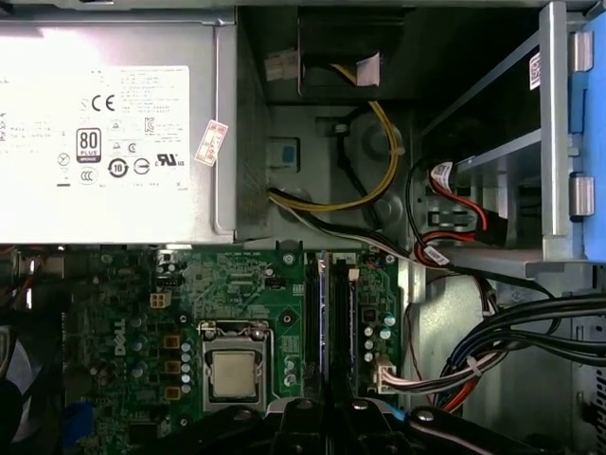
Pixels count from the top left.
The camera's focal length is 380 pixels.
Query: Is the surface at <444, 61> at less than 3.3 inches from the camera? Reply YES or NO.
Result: NO
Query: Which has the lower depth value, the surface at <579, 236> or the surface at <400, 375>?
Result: surface at <579, 236>
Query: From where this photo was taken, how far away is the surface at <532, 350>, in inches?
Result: 11.4
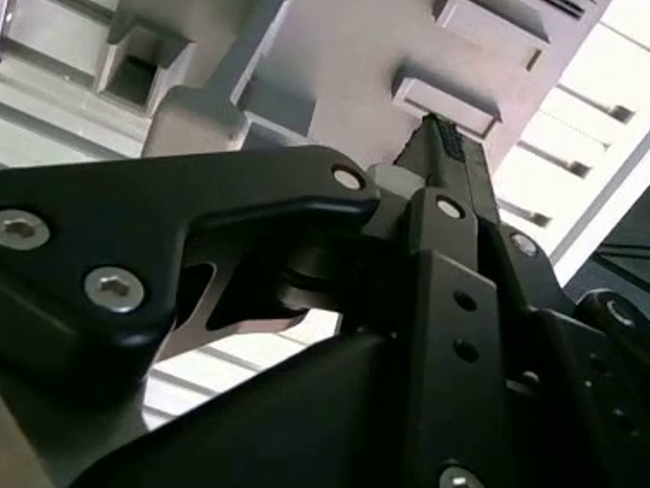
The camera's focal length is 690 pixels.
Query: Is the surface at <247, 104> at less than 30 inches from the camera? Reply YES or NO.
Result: YES
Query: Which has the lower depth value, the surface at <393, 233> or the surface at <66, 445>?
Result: surface at <66, 445>
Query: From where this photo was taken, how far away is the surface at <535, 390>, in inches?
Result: 3.8
